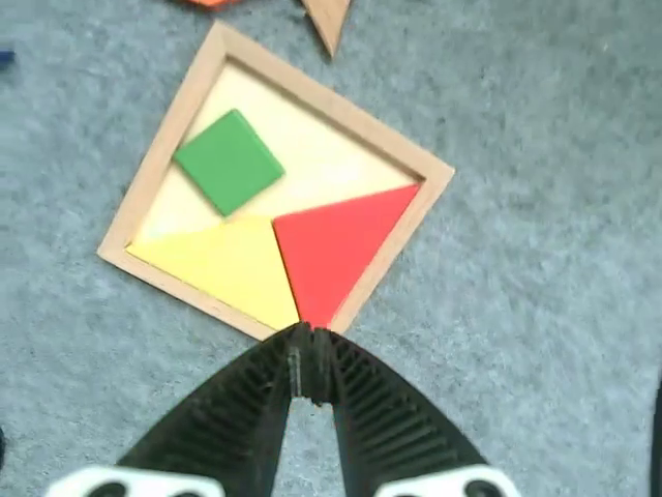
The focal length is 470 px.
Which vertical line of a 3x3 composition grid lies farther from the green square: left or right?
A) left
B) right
B)
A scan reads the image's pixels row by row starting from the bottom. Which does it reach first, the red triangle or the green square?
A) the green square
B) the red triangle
B)
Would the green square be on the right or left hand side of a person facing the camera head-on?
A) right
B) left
A)
